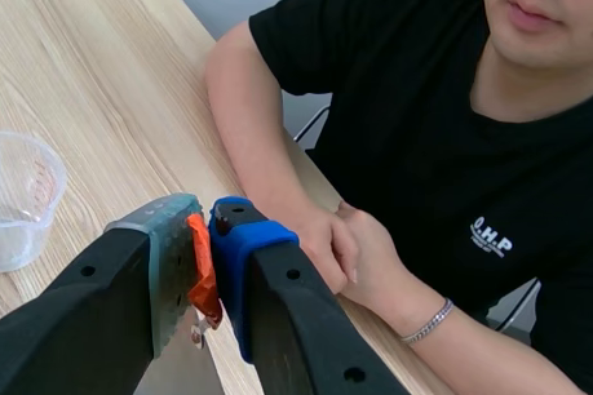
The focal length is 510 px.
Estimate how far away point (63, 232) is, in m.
0.461
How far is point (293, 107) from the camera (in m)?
0.942
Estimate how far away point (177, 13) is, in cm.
75.8
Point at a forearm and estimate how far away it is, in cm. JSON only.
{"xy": [242, 87], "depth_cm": 60.2}
